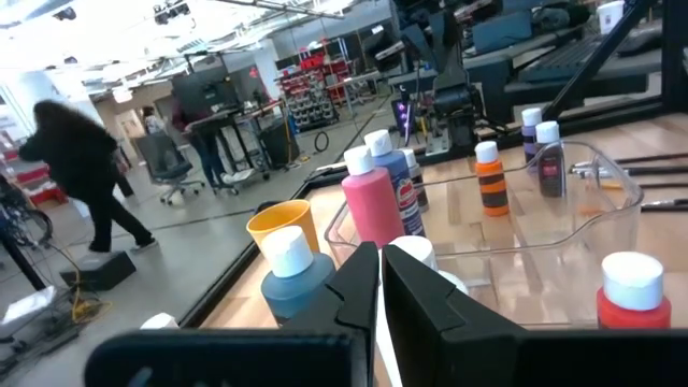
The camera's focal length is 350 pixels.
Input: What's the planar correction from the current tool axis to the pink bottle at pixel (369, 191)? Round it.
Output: The alignment correction needed for the pink bottle at pixel (369, 191) in gripper coordinates is 1 centimetre to the right and 6 centimetres down.
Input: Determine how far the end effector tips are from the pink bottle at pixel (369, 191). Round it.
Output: The fingertips are 24 centimetres from the pink bottle at pixel (369, 191).
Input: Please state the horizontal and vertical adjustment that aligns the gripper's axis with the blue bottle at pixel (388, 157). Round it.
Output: To line the gripper up with the blue bottle at pixel (388, 157) in its own frame, it should move 4 centimetres right and 4 centimetres down.
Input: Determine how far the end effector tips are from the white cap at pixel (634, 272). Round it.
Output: The fingertips are 17 centimetres from the white cap at pixel (634, 272).
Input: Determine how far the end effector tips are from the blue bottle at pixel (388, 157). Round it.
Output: The fingertips are 30 centimetres from the blue bottle at pixel (388, 157).
